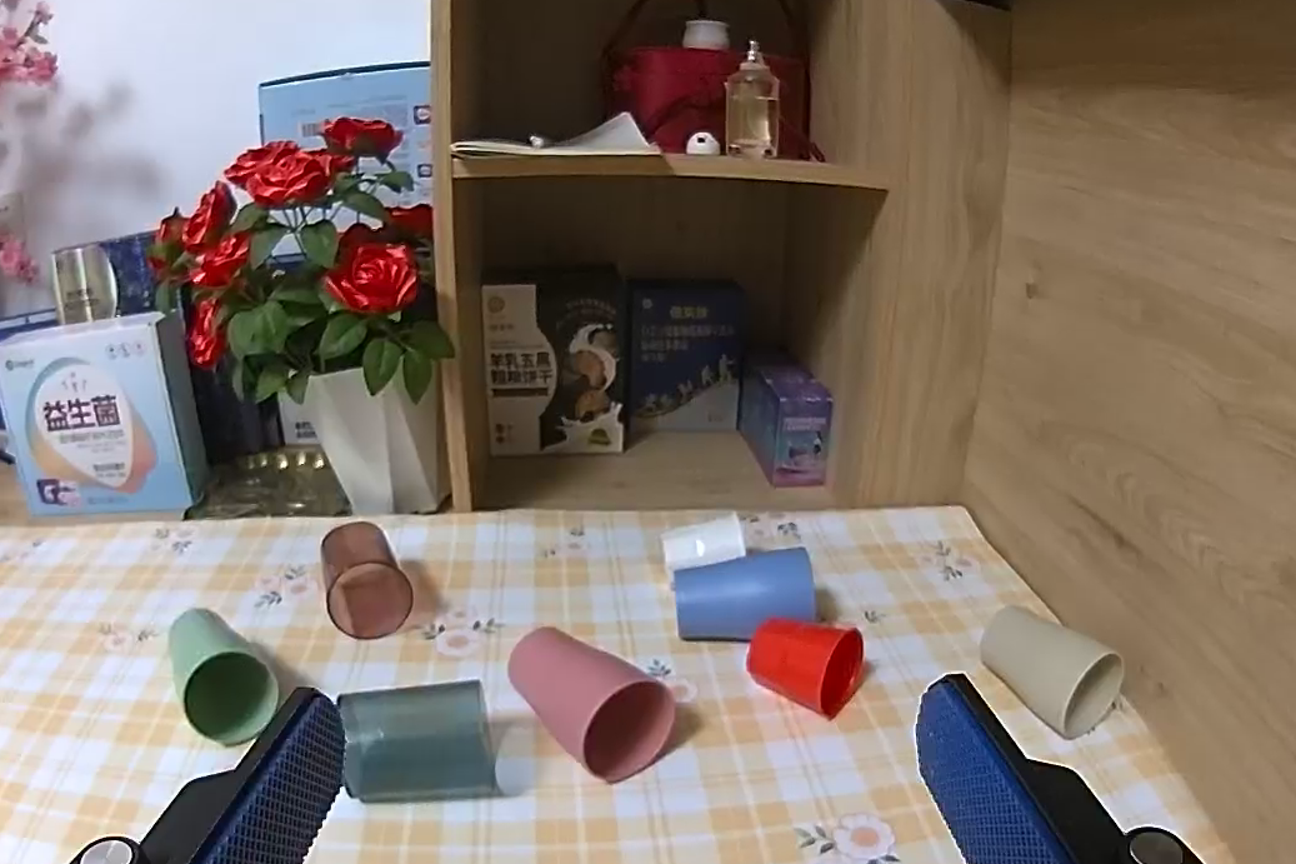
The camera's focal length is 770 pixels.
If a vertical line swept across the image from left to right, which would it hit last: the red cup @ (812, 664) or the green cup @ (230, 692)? The red cup.
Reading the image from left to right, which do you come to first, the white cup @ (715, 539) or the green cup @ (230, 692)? The green cup.
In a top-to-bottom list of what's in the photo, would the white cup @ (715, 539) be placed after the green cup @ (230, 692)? No.
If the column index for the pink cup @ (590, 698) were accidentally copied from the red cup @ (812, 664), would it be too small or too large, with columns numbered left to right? Too large.
